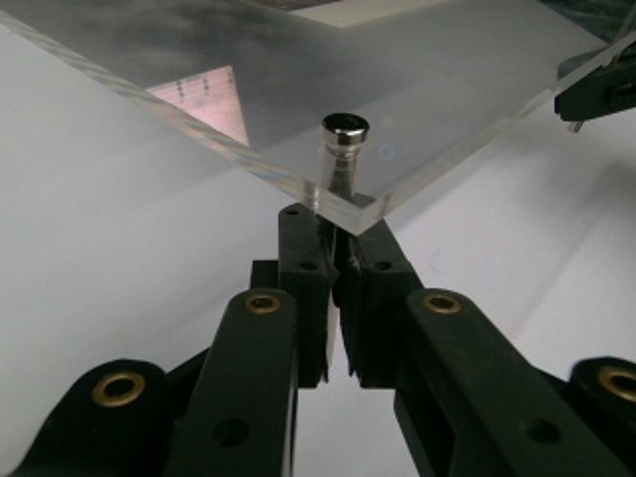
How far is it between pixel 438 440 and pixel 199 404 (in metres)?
0.039

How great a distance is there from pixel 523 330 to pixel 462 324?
146mm

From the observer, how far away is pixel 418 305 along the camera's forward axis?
0.243 ft

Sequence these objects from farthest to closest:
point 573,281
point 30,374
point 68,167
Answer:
point 573,281, point 68,167, point 30,374

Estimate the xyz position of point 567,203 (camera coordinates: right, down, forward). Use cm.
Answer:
(15.0, -2.1, 26.5)

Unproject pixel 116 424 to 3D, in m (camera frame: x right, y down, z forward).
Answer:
(-0.025, 0.023, 0.052)

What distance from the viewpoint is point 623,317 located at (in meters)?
0.219

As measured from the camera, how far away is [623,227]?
0.266 metres

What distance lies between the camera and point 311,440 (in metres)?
0.141

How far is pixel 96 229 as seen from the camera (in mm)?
163

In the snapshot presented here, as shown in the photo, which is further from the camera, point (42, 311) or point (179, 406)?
point (42, 311)

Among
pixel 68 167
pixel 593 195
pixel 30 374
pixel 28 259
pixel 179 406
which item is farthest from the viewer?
pixel 593 195

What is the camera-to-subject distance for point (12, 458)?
0.114m

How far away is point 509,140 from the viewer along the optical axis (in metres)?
0.291

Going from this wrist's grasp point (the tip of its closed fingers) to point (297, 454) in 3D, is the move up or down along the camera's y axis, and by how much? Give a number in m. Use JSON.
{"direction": "down", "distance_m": 0.061}

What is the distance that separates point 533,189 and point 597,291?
0.226 ft

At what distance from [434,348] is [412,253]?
142 millimetres

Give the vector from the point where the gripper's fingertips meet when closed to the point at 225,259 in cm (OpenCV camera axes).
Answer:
(-4.1, 0.1, 5.8)

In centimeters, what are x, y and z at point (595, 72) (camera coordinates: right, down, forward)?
(13.8, -8.3, 22.1)

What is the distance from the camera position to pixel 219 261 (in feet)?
0.559

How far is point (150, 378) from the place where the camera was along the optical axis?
60 millimetres

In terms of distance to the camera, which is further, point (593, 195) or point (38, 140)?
point (593, 195)

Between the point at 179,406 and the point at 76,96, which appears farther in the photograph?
the point at 76,96

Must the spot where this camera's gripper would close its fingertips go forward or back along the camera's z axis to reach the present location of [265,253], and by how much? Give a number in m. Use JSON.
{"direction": "forward", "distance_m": 0.065}

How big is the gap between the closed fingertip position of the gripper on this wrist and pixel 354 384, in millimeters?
63

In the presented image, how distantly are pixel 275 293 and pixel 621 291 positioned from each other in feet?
0.744
